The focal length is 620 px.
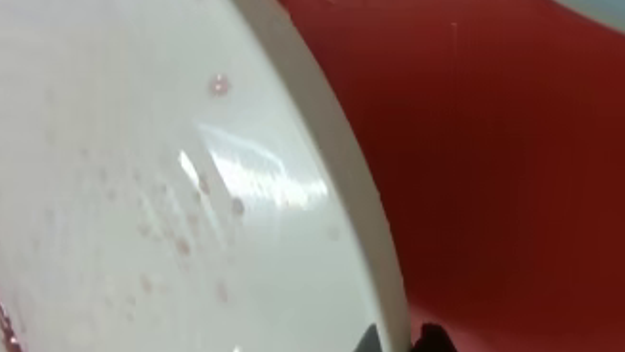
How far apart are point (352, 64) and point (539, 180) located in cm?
6.8

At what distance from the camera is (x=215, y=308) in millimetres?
129

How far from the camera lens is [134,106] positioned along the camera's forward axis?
0.408 feet

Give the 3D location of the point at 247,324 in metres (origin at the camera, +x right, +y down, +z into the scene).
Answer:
(-0.012, 0.028, 0.126)

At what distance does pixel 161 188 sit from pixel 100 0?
3.7 centimetres

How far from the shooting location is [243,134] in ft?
0.372

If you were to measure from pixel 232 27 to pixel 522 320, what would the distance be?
11.7 cm

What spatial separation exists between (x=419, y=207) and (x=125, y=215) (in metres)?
0.087

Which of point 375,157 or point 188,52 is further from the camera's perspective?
point 375,157

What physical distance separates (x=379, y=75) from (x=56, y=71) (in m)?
0.090

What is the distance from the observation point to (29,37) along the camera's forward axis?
0.132 meters

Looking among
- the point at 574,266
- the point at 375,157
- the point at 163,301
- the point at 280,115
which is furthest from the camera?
the point at 375,157

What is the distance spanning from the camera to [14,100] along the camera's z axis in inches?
5.50

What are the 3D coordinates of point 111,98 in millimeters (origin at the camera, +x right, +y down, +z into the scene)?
(-38, -15, 127)

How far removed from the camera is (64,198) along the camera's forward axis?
142mm

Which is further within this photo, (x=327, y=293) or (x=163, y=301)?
(x=163, y=301)

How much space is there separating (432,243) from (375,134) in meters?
0.037

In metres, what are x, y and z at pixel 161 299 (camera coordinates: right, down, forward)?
(-0.030, 0.025, 0.137)

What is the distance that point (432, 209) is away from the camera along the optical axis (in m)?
0.183

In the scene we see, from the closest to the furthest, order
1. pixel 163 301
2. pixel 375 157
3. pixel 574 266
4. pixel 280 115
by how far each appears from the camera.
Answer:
pixel 280 115
pixel 163 301
pixel 574 266
pixel 375 157

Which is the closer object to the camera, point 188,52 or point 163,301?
point 188,52

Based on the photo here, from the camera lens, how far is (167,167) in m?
0.125

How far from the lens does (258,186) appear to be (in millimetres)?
115
